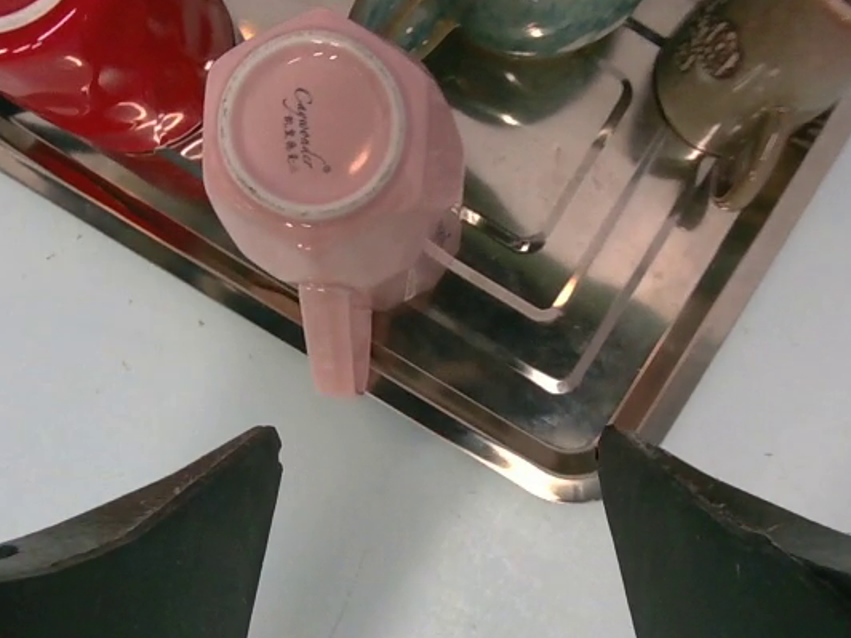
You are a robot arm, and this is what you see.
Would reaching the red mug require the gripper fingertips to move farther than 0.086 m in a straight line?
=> yes
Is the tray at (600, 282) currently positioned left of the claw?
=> no
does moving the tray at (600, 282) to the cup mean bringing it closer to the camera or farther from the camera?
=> closer
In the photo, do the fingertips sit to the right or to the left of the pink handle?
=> right
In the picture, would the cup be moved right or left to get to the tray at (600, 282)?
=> right
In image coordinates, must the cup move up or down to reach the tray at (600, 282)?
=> down
